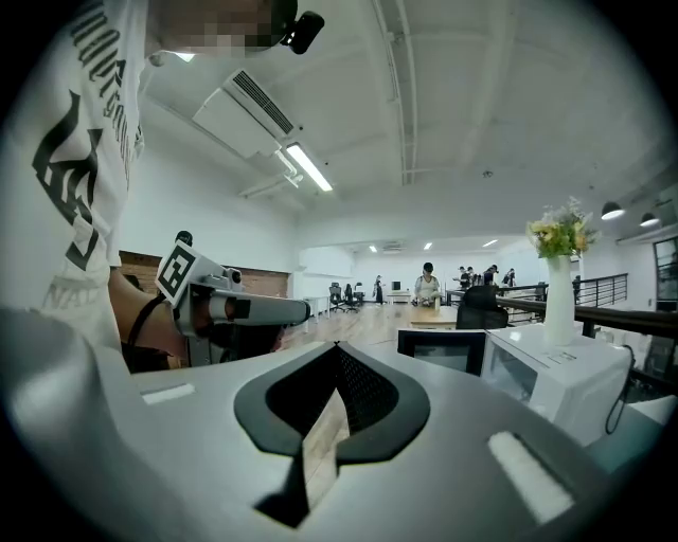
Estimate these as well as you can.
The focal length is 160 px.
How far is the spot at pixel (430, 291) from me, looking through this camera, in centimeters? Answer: The depth is 242.5 cm.
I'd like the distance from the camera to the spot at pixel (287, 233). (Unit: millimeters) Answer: Somewhere near 3972 mm.
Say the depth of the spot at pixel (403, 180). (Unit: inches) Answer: Close to 123.2 in.
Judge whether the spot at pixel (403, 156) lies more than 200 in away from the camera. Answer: no
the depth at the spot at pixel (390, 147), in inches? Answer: It's about 89.6 in away.
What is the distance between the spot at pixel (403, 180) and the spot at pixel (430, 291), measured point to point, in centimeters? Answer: The distance is about 240.1 cm.
